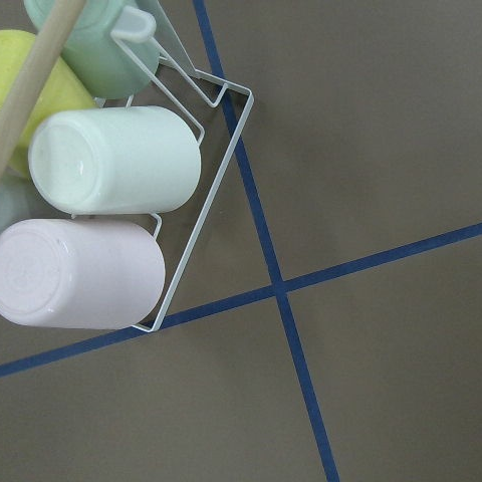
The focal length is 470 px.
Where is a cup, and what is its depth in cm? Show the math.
Pixel: (117, 160)
Opposite edges: (29, 160), (200, 160)
Size in pixels = 200 − 29 = 171 px
Actual size ≈ 10.2 cm
Depth = focal length × actual size ÷ size in pixels = 470 × 10.2 ÷ 171 = 28.0 cm
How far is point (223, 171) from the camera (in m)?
0.418
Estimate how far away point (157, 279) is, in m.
0.315
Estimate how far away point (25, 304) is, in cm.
24.9
